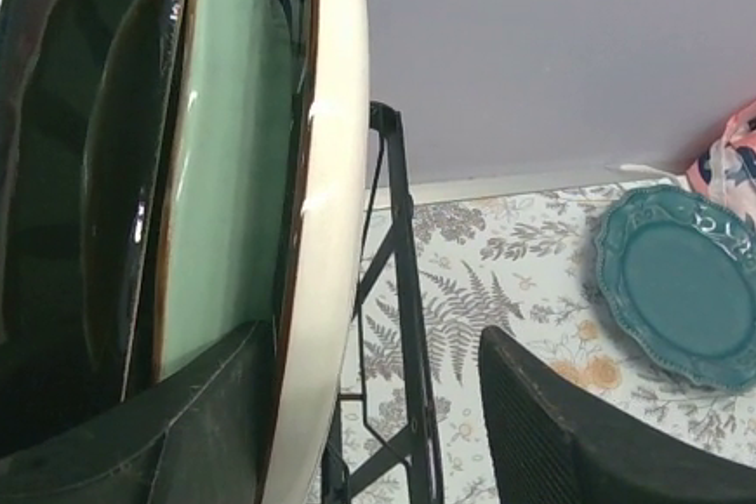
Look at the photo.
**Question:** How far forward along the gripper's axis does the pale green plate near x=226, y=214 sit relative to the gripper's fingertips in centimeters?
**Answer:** 0.7 centimetres

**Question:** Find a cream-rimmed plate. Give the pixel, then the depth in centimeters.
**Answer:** x=331, y=179, 12.3 centimetres

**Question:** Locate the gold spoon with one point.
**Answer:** I'd need a view that shows the gold spoon, and this one doesn't.

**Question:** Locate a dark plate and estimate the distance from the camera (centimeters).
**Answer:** x=96, y=179, 11.2 centimetres

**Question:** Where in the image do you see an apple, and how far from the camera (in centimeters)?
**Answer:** I'd need a view that shows the apple, and this one doesn't.

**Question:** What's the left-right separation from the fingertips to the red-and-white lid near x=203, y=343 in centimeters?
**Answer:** I can't answer that: there isn't a red-and-white lid in the photo.

